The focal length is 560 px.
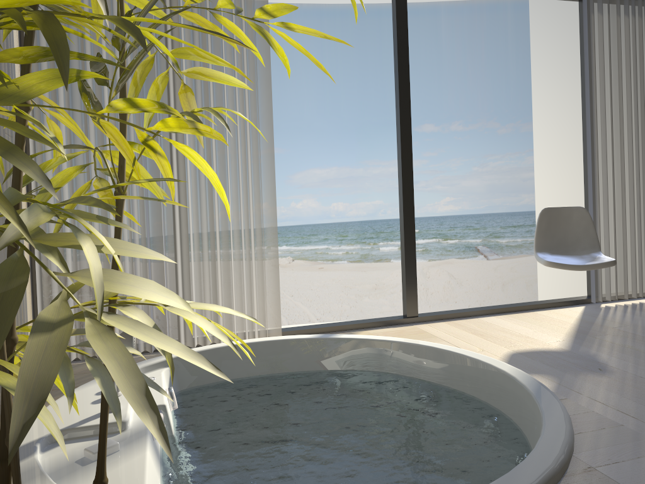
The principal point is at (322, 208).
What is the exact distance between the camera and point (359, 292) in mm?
13924

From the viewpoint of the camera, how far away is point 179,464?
1637mm

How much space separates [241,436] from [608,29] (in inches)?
133

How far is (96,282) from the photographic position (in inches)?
13.5

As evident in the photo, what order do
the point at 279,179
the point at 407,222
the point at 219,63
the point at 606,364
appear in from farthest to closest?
the point at 279,179
the point at 407,222
the point at 606,364
the point at 219,63

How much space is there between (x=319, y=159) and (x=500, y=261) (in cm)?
521

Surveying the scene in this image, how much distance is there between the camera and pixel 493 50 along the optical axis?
13858 mm

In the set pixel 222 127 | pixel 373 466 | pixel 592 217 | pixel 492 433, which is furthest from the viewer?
pixel 592 217

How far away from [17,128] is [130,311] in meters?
0.19

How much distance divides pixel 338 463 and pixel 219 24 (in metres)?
2.22

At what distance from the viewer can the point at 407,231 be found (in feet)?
11.1

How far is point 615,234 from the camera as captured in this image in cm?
366

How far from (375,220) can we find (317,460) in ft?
40.6

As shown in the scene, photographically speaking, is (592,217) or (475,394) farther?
(592,217)

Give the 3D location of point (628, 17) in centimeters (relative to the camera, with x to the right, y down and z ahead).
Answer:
(201, -125, 366)

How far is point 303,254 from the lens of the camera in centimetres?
1372

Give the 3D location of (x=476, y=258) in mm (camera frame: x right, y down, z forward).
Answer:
(3865, 1258, 13992)

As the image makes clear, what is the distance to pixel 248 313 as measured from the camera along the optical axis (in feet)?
9.90

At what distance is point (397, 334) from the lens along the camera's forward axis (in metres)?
2.63

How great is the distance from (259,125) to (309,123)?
10.8 metres

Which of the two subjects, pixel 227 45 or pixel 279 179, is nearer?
pixel 227 45

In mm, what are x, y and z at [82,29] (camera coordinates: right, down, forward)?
(-177, -132, 412)
